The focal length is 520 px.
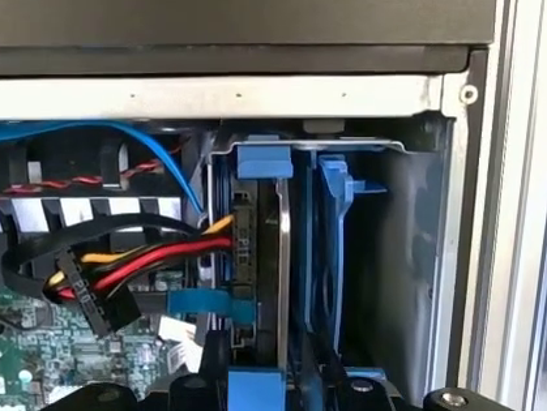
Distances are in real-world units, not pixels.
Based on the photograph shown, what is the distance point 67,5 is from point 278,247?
0.309 feet

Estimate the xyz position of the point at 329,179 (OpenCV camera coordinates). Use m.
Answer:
(0.019, -0.009, 0.178)

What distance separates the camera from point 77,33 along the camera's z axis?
0.426ft

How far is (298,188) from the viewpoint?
0.664ft

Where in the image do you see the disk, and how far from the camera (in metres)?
(270, 265), 0.168 metres

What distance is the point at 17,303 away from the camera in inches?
11.87

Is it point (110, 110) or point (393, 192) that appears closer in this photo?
point (110, 110)

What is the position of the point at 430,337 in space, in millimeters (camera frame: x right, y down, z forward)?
(50, 42, 169)

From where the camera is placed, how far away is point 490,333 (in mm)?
357

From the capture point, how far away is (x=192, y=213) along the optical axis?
21.3 cm

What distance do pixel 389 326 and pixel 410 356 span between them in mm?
21

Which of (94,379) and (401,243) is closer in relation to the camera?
(401,243)

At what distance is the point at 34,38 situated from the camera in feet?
0.423

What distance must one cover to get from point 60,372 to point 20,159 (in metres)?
0.175

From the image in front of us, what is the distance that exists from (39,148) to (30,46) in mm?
78

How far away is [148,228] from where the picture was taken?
20.5 centimetres

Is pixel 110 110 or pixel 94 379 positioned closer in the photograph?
pixel 110 110

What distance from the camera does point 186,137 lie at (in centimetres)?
20.6
